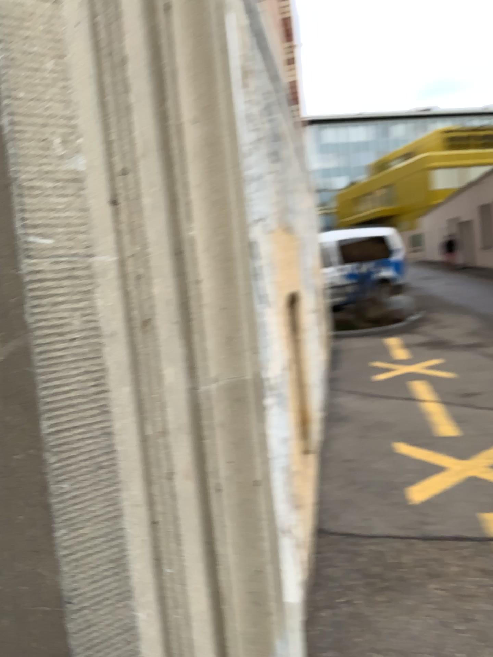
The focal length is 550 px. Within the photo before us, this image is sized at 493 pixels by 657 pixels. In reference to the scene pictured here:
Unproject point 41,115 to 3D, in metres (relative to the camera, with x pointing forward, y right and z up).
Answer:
(0.35, -0.13, 0.13)

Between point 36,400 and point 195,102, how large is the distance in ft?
1.00

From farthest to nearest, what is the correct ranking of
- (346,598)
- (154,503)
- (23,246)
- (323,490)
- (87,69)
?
(323,490) > (346,598) > (154,503) > (87,69) > (23,246)

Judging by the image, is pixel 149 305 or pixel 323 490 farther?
pixel 323 490

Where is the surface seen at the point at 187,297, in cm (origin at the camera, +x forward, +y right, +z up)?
(50, -5, 2)

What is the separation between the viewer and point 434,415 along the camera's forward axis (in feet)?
14.9

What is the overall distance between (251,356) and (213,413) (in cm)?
7

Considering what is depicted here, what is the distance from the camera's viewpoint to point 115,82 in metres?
0.42

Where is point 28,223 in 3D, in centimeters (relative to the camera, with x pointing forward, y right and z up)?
(34, -14, 6)

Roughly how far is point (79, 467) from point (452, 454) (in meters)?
3.74

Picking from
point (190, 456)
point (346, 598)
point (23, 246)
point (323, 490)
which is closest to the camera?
point (23, 246)

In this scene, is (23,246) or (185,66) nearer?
(23,246)

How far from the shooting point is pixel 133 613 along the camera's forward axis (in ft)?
1.25

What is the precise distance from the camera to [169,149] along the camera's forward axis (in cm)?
48

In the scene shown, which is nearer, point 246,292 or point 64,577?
point 64,577

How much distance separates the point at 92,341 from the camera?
1.24ft

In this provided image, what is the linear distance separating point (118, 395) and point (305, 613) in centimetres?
211

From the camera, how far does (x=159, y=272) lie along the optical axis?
0.45 meters

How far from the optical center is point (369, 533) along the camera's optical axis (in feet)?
9.09

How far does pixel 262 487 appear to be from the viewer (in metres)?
0.54

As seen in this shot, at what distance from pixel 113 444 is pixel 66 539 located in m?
0.07

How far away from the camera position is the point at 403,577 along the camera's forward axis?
7.84 feet

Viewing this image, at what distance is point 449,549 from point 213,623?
8.02ft
